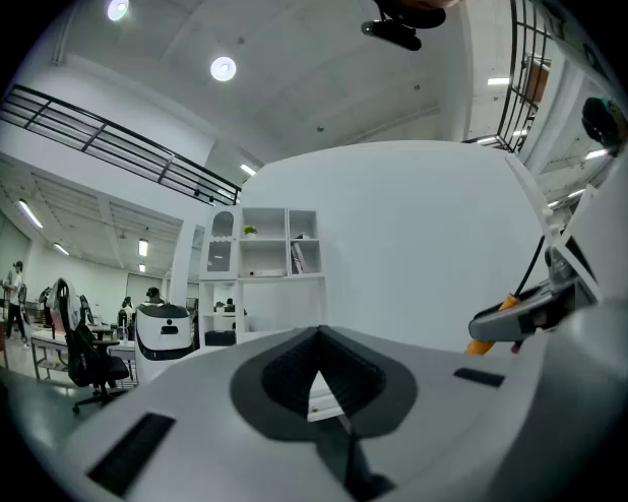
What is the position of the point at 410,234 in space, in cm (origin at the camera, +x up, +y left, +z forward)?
(13.5, -75.5, 108.6)

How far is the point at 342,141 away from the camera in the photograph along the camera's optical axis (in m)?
3.924

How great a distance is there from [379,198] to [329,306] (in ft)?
3.376

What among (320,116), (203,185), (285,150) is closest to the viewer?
(203,185)

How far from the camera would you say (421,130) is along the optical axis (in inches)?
112.47

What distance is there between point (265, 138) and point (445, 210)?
456.6cm

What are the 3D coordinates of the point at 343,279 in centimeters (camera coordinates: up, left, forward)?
(-25.5, -26.4, 131.5)

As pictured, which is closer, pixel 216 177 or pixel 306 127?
pixel 216 177

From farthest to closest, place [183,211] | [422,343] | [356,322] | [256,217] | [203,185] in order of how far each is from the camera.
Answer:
[203,185] → [183,211] → [256,217] → [356,322] → [422,343]

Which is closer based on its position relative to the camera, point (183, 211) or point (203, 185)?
point (183, 211)

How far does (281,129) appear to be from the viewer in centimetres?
348.3

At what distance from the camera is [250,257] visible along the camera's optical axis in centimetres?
130.4

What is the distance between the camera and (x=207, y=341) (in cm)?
86.2

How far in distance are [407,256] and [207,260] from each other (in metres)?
1.509

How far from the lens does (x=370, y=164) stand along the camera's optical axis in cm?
140.8

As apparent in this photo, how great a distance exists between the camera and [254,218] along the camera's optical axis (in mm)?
1349

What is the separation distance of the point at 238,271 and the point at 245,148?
3.548 meters

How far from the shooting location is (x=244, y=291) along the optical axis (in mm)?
2013

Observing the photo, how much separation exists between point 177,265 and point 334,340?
2.538m

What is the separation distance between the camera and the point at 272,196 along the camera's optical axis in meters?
2.168

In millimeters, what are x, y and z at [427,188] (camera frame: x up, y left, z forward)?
(527, -941, 1055)

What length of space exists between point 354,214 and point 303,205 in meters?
0.664

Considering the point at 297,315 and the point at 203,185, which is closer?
the point at 297,315
